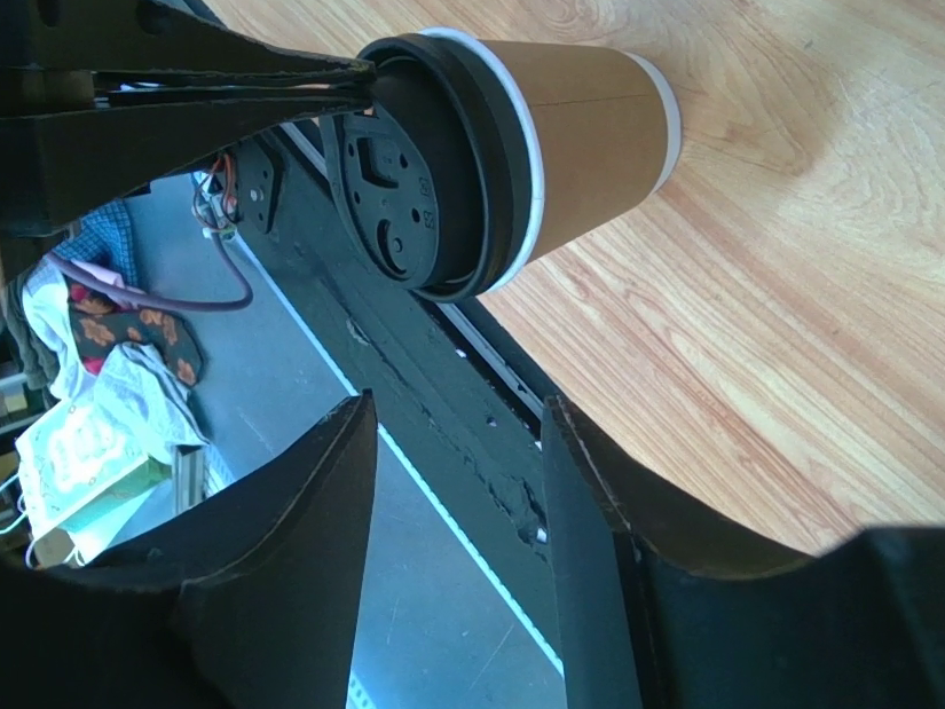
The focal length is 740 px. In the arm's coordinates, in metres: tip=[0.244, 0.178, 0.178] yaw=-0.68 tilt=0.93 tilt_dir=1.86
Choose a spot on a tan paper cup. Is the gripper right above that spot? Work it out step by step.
Tan paper cup: at (588, 92)
Going straight down, the gripper lands at: (825, 241)
Gap right in the picture ≈ -0.061 m
Gap up in the picture ≈ 0.050 m
Picture right, in the arm's axes = (cos(yaw), sin(yaw)) = (cos(-0.68), sin(-0.68)) = (0.778, -0.629)
Picture up, in the arm's axes = (-sin(yaw), cos(yaw)) = (0.629, 0.778)
Move = gap right · picture right + gap up · picture up = -0.061 · (0.778, -0.629) + 0.050 · (0.629, 0.778) = (-0.016, 0.077) m
Goal = tip + move = (0.244, 0.178) + (-0.016, 0.077) = (0.228, 0.255) m
Distance to move = √((-0.016)² + 0.077²) = 0.079 m
Lined up (within 0.02 m)? 0.079 ≥ 0.02, so no
